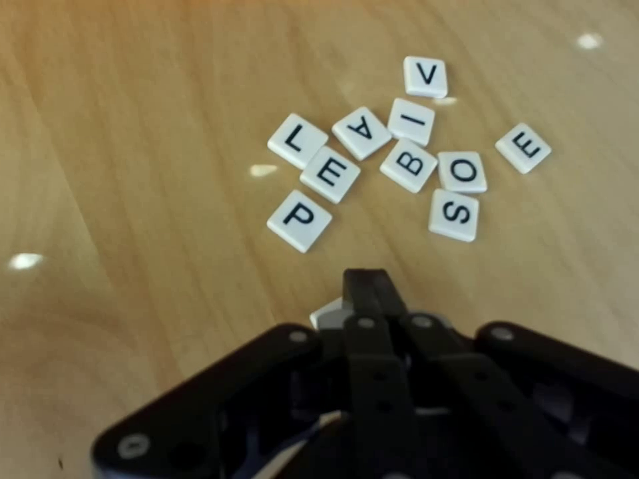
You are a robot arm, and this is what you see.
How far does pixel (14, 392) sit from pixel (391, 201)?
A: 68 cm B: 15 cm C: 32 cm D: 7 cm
B: 15 cm
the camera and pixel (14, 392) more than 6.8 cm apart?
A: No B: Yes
B: Yes
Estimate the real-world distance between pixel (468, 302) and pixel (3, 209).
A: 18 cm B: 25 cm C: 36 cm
A: 18 cm
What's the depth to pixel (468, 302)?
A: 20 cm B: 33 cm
A: 20 cm
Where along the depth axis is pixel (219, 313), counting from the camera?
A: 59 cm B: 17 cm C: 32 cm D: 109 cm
B: 17 cm
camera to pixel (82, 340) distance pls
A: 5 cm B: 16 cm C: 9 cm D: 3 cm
B: 16 cm
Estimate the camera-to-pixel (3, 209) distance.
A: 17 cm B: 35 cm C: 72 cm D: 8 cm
A: 17 cm
